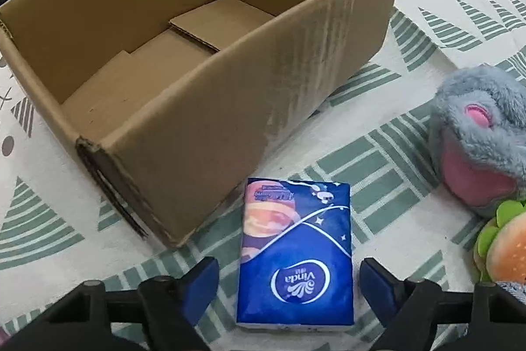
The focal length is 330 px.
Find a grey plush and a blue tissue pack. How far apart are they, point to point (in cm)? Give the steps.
Grey plush: at (500, 140), depth ≈ 13.6 cm
Blue tissue pack: at (295, 254), depth ≈ 13.4 cm
Difference in the image plane ≈ 11.3 cm
Depth difference = 13.6 − 13.4 = 0.2 cm
Straight-line distance = √(difference in the image plane² + depth difference²) = √(11.3² + 0.2²) = 11.3 cm
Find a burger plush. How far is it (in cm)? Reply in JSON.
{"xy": [516, 245], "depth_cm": 13.6}
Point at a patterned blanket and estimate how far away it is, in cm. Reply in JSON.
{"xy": [386, 152], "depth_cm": 19.3}
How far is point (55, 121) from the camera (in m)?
0.073
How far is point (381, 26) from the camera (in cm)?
18.1
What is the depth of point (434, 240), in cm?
17.0
